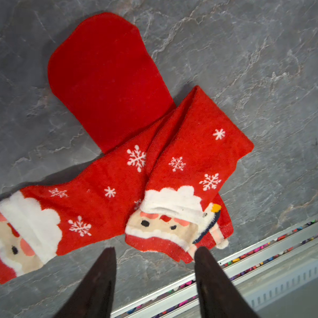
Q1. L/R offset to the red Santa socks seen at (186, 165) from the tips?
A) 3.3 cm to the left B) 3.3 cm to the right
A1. B

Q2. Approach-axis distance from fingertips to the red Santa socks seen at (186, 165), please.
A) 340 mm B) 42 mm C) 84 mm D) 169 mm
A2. C

